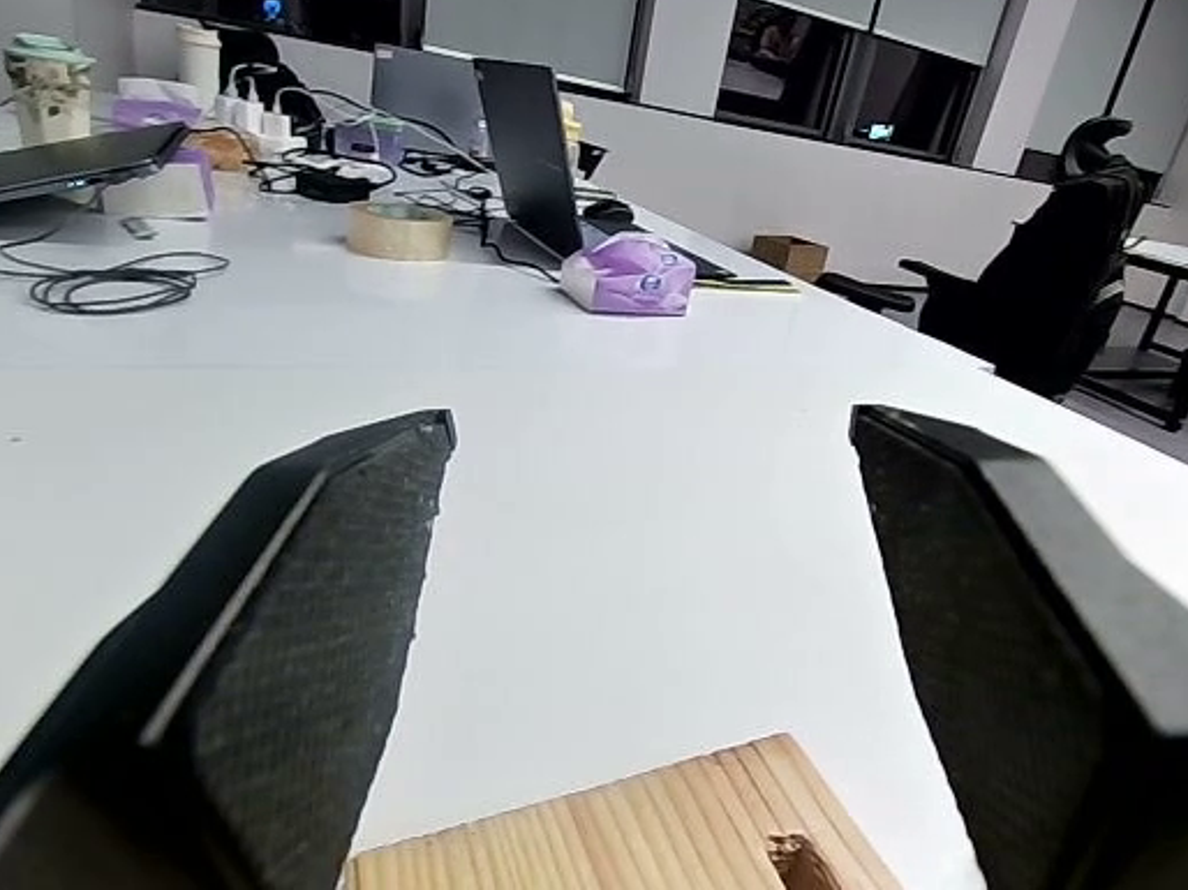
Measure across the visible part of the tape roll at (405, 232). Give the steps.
Real size: about 10.9 cm
Edge pixels: (347, 232), (451, 232)
Size in pixels = 451 - 347 = 104 px
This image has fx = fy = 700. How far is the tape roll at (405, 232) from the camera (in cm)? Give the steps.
Distance from the camera = focal length * real size / size in pixels = 700 * 10.9 / 104 = 73.4 cm
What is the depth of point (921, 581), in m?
0.079
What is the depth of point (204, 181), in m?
0.755
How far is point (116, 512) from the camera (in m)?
0.302
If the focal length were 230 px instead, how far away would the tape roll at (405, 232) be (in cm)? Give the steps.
Distance from the camera = focal length * real size / size in pixels = 230 * 10.9 / 104 = 24.1 cm
